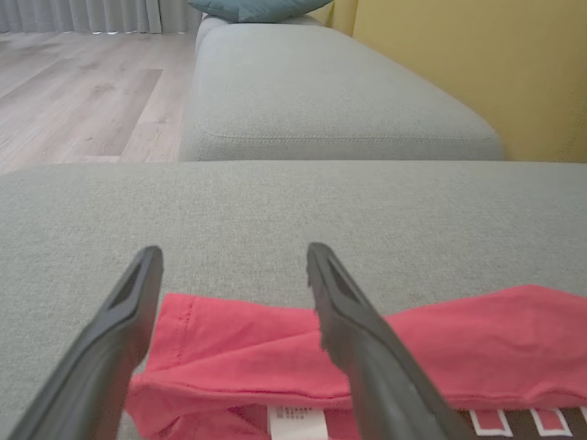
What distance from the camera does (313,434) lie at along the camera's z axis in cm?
16.7

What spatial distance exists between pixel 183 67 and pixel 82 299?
2.349 meters

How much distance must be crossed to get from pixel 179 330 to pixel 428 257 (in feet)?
0.632

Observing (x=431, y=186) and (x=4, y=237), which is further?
(x=431, y=186)

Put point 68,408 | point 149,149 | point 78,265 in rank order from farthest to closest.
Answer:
point 149,149 → point 78,265 → point 68,408

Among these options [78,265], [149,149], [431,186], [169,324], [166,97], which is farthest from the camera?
[166,97]

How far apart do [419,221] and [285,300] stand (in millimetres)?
154

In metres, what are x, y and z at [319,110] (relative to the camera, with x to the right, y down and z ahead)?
(0.042, -0.186, 0.640)

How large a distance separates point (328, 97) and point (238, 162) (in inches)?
12.22

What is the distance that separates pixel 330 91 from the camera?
70.0 cm

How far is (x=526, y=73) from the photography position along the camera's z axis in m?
0.695

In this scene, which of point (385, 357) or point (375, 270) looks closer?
point (385, 357)

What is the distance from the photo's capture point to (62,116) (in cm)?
143.0

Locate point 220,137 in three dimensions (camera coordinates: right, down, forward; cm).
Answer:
(-11.8, -13.5, 58.5)

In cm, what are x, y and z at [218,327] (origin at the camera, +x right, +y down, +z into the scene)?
(-4.2, 6.0, 20.0)

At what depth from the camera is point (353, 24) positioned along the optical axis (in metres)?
1.559

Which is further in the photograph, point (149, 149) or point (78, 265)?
point (149, 149)

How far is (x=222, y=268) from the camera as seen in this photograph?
26.1 centimetres

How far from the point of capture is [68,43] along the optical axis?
2.672 m

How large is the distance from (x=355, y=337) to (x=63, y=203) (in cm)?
33.7

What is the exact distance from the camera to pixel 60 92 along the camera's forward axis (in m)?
1.690

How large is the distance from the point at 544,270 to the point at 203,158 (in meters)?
0.465

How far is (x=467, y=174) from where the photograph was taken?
0.439 metres
